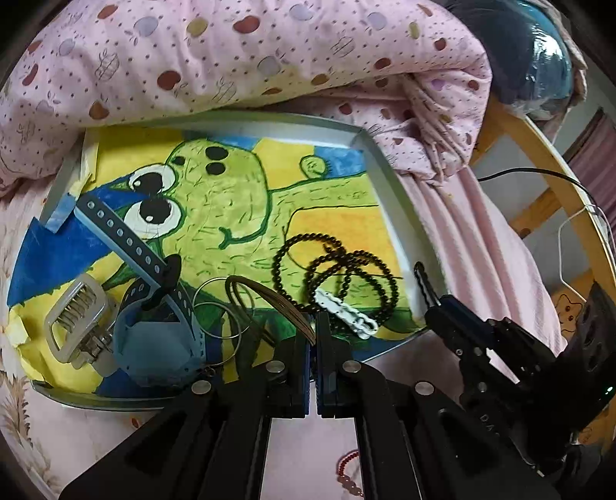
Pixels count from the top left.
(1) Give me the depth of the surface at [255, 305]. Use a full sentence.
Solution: The photo places the surface at [255, 305] at a depth of 16.5 cm.
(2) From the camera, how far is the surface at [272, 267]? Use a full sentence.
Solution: The surface at [272, 267] appears at a camera distance of 18.2 cm.
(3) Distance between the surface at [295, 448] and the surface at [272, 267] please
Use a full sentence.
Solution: The estimated distance from the surface at [272, 267] to the surface at [295, 448] is 13.8 cm.
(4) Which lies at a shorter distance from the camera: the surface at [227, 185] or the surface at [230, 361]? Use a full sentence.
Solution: Measured from the camera, the closer of the surface at [227, 185] and the surface at [230, 361] is the surface at [230, 361].
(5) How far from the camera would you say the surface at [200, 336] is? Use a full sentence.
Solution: From where the picture was taken, the surface at [200, 336] is about 11.6 cm away.
